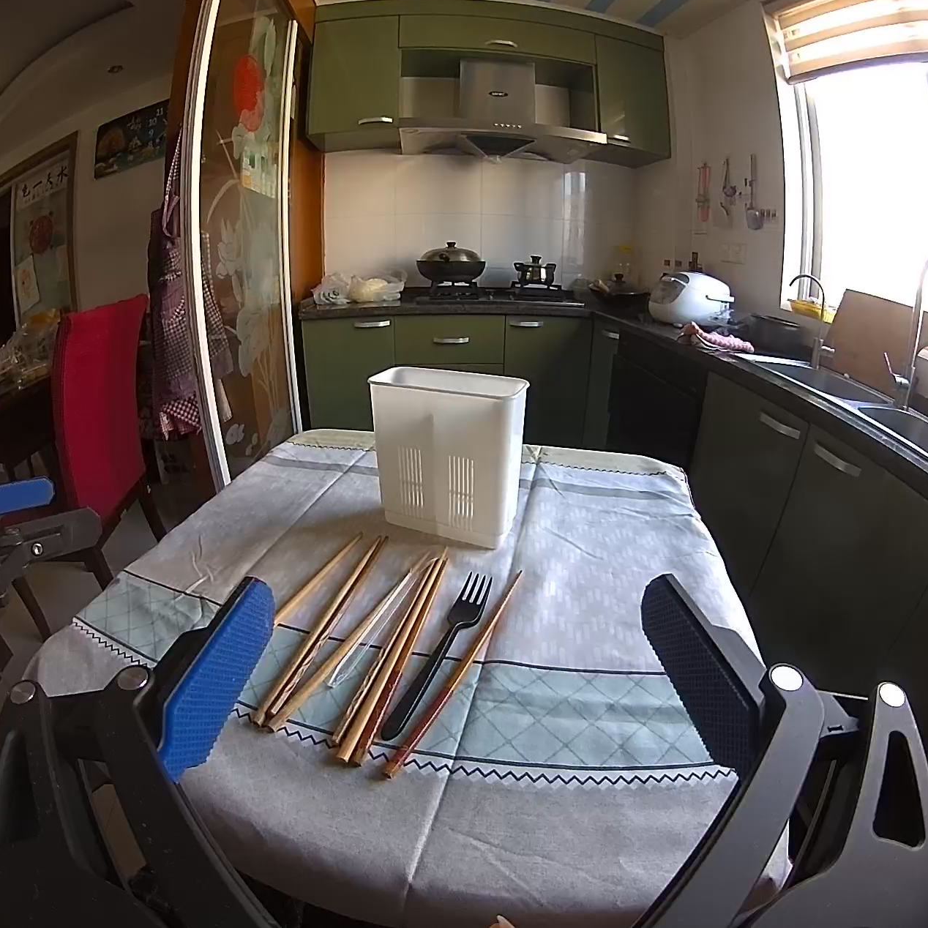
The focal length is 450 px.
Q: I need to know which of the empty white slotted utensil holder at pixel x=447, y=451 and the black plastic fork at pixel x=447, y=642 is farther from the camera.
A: the empty white slotted utensil holder
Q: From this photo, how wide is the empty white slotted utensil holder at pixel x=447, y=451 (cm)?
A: 14.2 centimeters
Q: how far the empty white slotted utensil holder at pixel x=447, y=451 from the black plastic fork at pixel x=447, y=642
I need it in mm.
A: 170 millimeters
